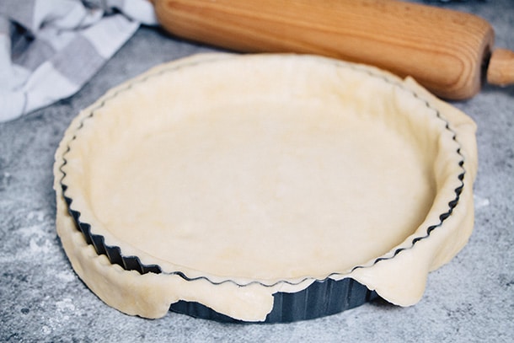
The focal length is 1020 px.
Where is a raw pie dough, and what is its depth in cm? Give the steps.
Location: (264, 182)
Opposite edges: (58, 192), (473, 172)
Span in pixels = √((473 − 58)² + (192 − 172)²) = 415 px
True span ≈ 26.8 cm
Distance from the camera = focal length × true span ÷ span in pixels = 1020 × 26.8 ÷ 415 = 65.9 cm
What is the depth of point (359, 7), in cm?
75.4
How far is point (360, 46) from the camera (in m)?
0.74
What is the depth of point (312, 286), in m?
0.55
